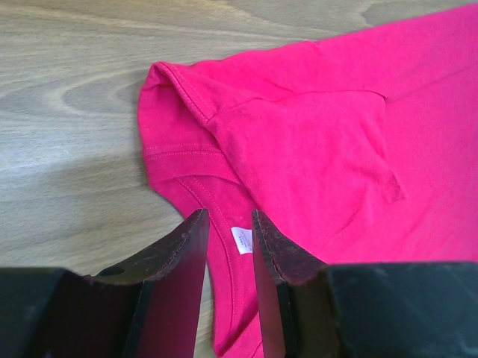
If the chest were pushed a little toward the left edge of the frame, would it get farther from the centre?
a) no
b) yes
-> a) no
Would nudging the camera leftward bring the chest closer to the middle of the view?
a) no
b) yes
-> a) no
